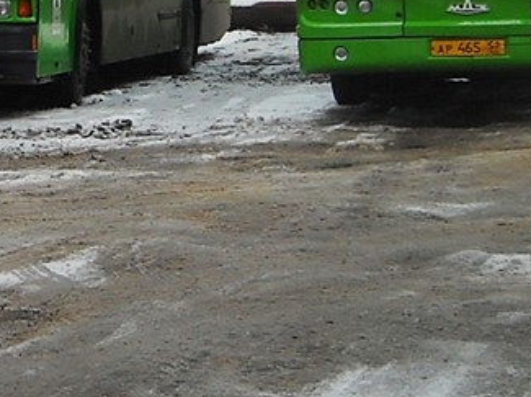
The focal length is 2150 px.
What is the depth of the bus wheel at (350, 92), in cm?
1748.4
